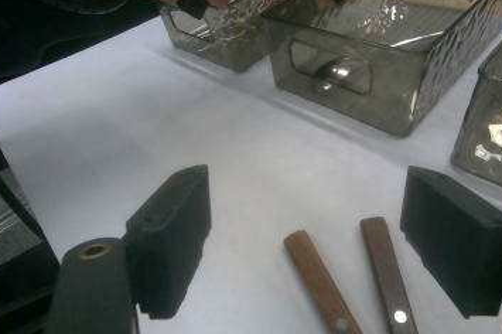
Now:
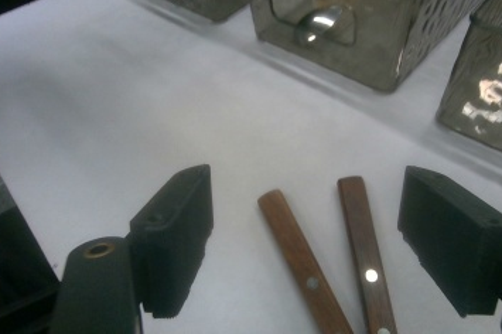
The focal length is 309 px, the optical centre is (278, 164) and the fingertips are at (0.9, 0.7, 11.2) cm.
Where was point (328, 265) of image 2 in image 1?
[356, 307]
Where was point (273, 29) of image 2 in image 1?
[291, 78]
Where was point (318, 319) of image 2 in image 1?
out of view
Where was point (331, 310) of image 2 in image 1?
out of view
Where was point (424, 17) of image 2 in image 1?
[434, 69]
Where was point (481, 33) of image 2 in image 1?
[489, 84]
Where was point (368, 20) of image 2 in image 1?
[382, 72]
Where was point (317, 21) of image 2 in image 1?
[332, 72]
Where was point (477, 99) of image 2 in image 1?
[489, 143]
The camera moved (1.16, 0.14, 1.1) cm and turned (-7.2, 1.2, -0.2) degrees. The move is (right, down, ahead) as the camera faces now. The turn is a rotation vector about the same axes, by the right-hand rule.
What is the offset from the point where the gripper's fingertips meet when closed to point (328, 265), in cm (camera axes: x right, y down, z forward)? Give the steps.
In image 1: (356, 307)
Lens distortion: small
Corrected for the turn = (356, 307) rotated by (7.2, -1.2, 0.2) degrees = (345, 262)
Disparity in x = 345 - 328 = 17 px
Pixels from centre = 345 - 278 = 67 px
Depth = (focal length * move right - pixels from centre * move ahead) / disparity = (309 * 1.16 - 67 * 1.1) / 17 = (358.44 - 73.7) / 17 = 284.74 / 17 = 16.7 cm
Right of the camera = (x - centre x) * depth / focal length = (328 - 278) * 16.7 / 309 = 2.7 cm
Down from the camera = (y - centre y) * depth / focal length = (265 - 164) * 16.7 / 309 = 5.5 cm
Offset = (right, down, depth) - fingertips = (2.7, 5.5, 16.7) - (0.9, 0.7, 11.2) = (1.8, 4.8, 5.5) cm
Would the fingertips close on that exact spot? no
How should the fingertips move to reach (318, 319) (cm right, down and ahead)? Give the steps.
In image 1: out of view, so can't triangulate
Depth ~ 14.7 cm
Right of the camera = (x - centre x) * depth / focal length = (318 - 278) * 14.7 / 309 = 1.9 cm
Down from the camera = (y - centre y) * depth / focal length = (319 - 164) * 14.7 / 309 = 7.4 cm
Offset = (right, down, depth) - fingertips = (1.9, 7.4, 14.7) - (0.9, 0.7, 11.2) = (1.0, 6.7, 3.5) cm
Would the fingertips close on that exact spot? no
